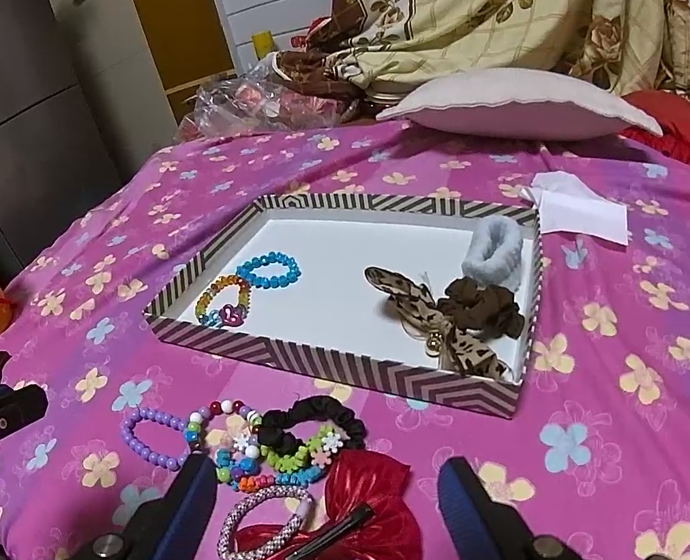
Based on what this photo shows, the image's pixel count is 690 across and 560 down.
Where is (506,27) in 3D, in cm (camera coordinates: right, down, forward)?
(37.9, -61.3, 80.3)

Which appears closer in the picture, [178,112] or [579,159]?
[579,159]

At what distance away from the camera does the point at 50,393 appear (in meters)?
0.352

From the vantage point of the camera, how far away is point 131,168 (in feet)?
5.658

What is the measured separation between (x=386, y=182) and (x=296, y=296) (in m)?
0.248

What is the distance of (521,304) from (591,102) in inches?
15.38

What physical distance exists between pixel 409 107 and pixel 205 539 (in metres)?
0.578

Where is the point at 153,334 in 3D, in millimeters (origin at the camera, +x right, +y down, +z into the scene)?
(-196, 50, 394)

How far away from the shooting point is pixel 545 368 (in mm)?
274

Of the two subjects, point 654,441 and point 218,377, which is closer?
point 654,441

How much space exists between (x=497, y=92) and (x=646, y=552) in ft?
1.892

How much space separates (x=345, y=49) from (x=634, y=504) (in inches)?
43.13

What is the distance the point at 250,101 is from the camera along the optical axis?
1.049 meters

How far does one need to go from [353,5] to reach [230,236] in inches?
33.40

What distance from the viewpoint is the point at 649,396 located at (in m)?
0.231

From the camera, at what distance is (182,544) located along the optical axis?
7.3cm

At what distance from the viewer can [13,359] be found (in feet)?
1.346

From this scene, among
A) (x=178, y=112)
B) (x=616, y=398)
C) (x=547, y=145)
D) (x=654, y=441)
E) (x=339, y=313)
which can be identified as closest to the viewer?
(x=654, y=441)

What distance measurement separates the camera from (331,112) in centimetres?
95.8

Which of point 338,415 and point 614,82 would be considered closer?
point 338,415

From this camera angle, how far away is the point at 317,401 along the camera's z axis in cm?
26.8

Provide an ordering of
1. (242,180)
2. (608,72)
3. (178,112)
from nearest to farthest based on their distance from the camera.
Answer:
(242,180)
(608,72)
(178,112)

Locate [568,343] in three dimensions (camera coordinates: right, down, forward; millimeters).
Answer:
(172, 42, 286)
